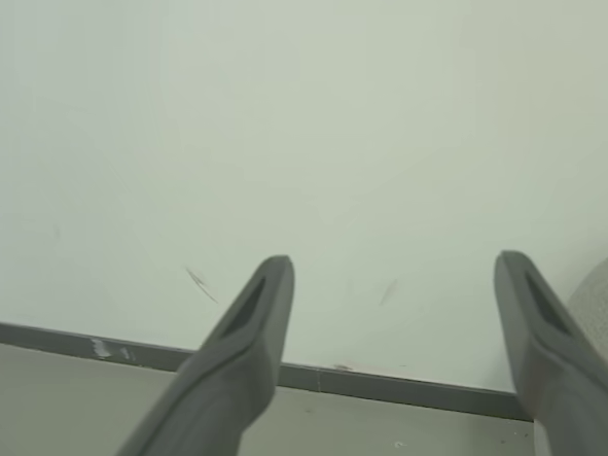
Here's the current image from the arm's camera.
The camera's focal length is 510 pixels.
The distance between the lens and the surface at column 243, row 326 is 4 inches.
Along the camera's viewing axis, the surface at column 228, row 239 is 25 inches out.
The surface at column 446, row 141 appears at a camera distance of 19 inches.
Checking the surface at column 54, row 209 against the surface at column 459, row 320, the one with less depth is the surface at column 459, row 320.
